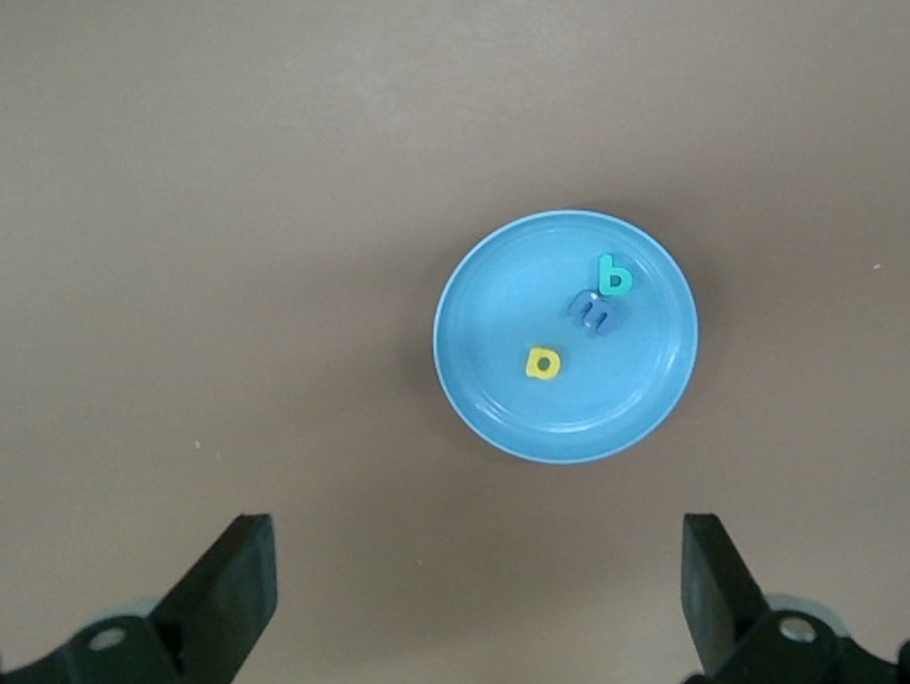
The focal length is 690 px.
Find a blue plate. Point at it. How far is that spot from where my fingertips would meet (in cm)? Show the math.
Where the fingertips would meet: pixel (481, 530), depth: about 16.4 cm
Blue plate: pixel (620, 381), depth: about 54.0 cm
Ahead = object depth - fingertip depth = 54.0 - 16.4 = 37.6 cm
Right of the fingertips: about 8.5 cm
Down from the fingertips: about 2.6 cm
Straight-line distance = sqrt(ahead^2 + right^2 + down^2) = sqrt(37.6^2 + 8.5^2 + 2.6^2) = 38.6 cm
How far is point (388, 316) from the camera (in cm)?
52.9
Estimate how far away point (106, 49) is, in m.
0.481
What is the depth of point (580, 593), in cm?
58.4
